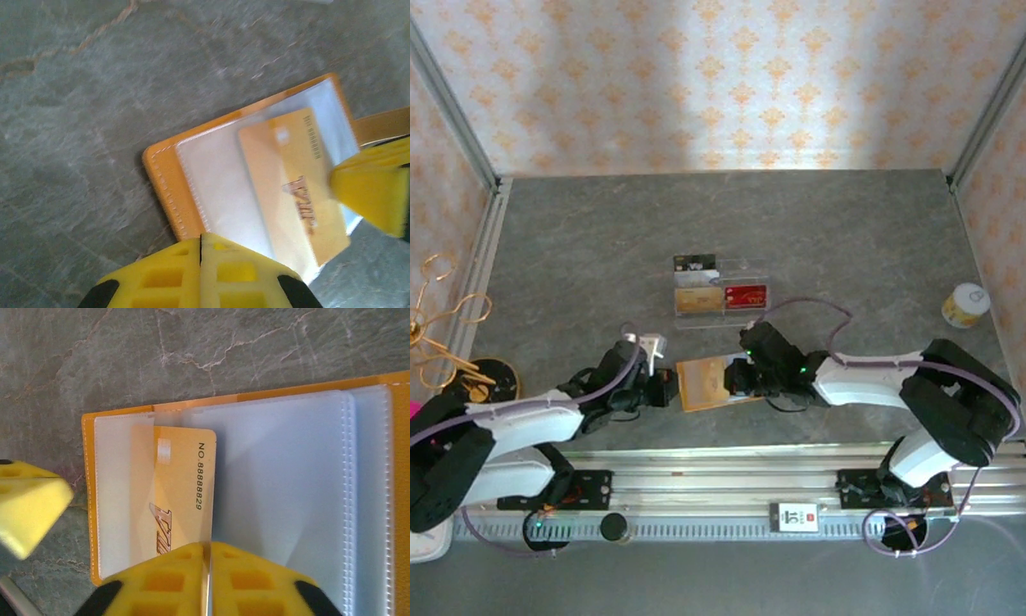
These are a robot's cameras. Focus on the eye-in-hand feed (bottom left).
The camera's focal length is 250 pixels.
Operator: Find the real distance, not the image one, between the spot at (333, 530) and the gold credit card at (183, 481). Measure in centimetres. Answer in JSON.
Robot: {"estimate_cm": 5.5}
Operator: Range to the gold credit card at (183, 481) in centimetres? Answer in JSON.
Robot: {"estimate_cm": 9.8}
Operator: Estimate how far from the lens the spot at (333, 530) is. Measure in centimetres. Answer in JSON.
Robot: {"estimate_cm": 7.4}
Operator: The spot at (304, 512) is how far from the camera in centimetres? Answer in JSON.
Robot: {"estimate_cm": 7.8}
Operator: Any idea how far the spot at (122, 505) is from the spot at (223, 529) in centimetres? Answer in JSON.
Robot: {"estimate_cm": 6.2}
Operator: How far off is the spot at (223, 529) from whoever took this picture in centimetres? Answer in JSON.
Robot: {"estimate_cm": 9.7}
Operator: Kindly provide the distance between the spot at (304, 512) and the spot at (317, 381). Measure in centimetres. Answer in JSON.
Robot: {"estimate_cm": 4.3}
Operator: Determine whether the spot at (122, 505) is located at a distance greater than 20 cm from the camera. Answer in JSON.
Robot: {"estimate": false}
